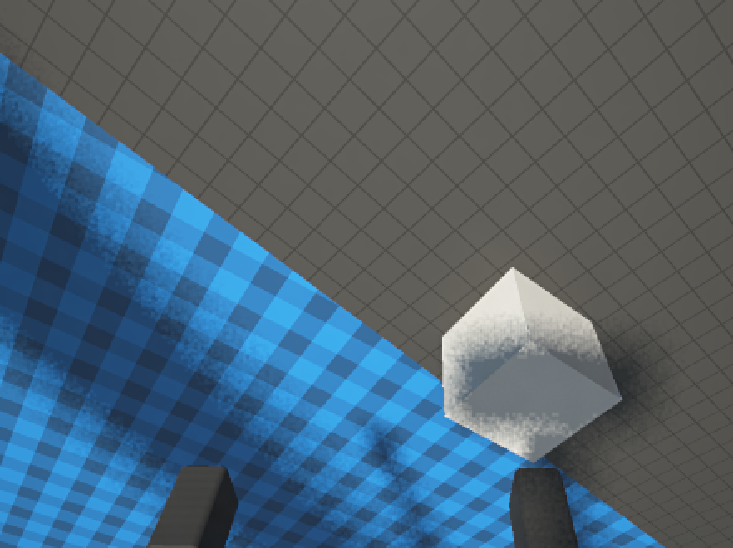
### Please estimate how far the block lies ahead of the gripper tips along its pointing axis.
45 mm.

### quick check: the block left or right of the tool tip
Right.

### Along the approach direction, how far must the gripper still advance to reach pixel 110,382?
84 mm.

### The distance from the gripper fingertips to pixel 220,45 is what?
114 mm.

### how much to nudge the hand left or right for pixel 110,382
Left: 113 mm.

